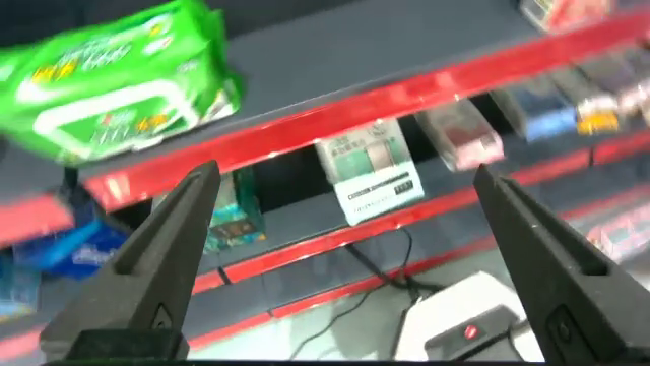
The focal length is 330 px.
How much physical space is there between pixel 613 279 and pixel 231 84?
32.6cm

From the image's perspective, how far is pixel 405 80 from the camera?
1.150 ft

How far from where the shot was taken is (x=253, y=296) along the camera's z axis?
41.58 inches

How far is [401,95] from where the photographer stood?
1.165 ft

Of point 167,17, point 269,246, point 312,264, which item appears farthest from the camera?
point 312,264

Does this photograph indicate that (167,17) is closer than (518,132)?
Yes

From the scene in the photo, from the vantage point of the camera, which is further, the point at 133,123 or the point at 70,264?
the point at 70,264

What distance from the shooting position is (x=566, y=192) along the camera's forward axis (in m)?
1.090

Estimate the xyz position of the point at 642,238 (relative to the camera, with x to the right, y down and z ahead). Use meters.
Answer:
(0.954, 0.144, 0.968)

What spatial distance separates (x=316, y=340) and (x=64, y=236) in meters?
0.824

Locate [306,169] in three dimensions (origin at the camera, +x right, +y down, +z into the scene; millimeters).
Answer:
(-37, -48, 788)

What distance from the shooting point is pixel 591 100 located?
747mm

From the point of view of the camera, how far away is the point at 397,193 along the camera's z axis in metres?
0.695

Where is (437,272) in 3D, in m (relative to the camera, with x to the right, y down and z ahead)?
(0.410, 0.296, 1.169)

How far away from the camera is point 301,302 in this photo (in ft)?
3.474

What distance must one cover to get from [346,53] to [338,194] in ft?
1.166

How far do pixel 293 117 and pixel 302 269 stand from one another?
80.0 cm

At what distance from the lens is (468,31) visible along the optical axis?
0.369 m

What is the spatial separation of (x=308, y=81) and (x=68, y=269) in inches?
29.42

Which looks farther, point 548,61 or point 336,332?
point 336,332

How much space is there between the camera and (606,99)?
2.486ft

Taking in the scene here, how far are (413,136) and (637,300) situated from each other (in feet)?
2.467

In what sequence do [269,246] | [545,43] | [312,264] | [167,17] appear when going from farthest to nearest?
1. [312,264]
2. [269,246]
3. [545,43]
4. [167,17]
